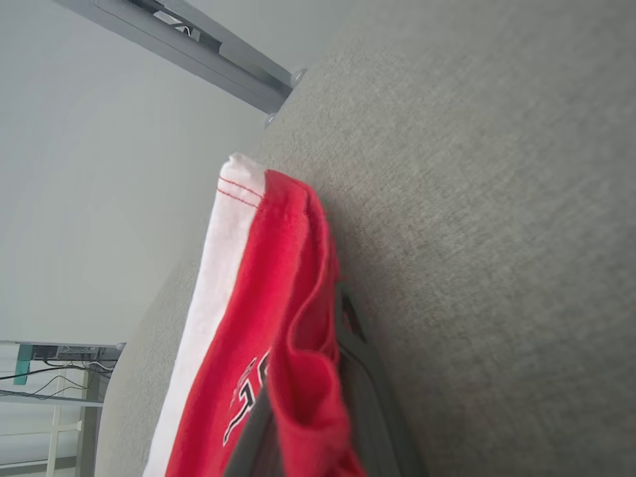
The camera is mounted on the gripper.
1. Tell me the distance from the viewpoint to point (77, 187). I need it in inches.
~22.8 in.
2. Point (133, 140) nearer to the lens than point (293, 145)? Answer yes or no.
No.
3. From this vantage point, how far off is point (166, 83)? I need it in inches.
~18.9 in.
